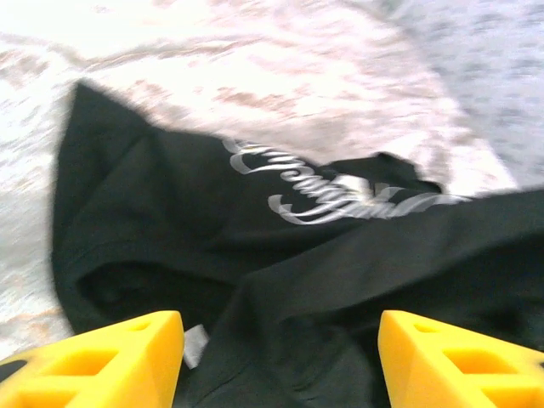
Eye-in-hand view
Input: Current distance from fingertips to the black t-shirt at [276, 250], in m? Number only.
Output: 0.181
Input: How far left or right of the fingertips is the small white label at [195, 336], in m?
Output: left by 0.068
Input: Along the line the hand is pointing, how far ahead of the fingertips does the small white label at [195, 336] lie, in m? Number only.
Output: 0.128
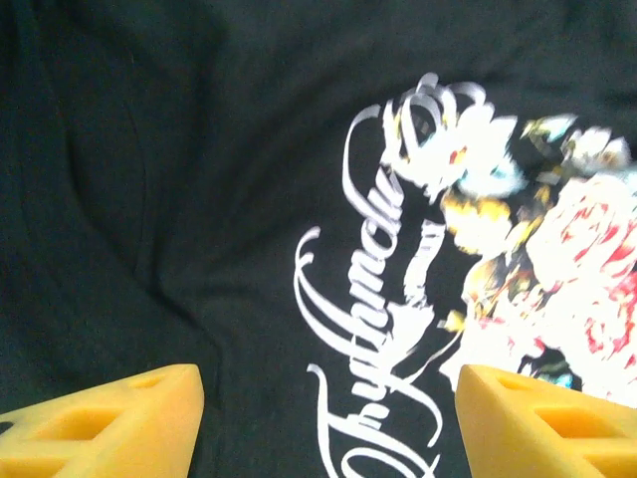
Input: Current distance from fingertips to the t-shirt at [330, 206], in m? Number only.
Output: 0.099
Input: How far left or right of the fingertips is the pink rose at [584, 241], in m?
Output: right by 0.137
Input: Along the line the hand is pointing, how far ahead of the fingertips does the pink rose at [584, 241] lie, in m? Number only.
Output: 0.118
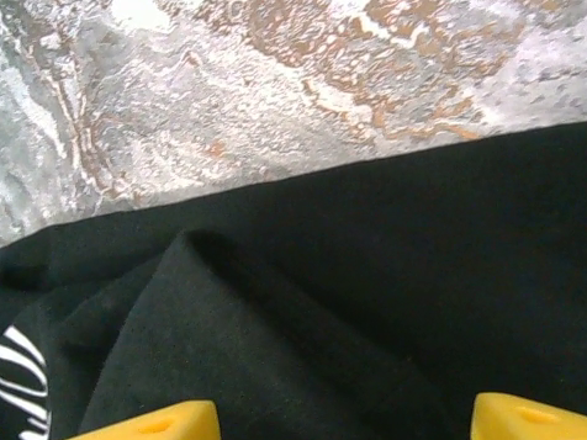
Input: Current distance from fingertips to the t-shirt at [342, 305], in m? Number only.
Output: 0.059
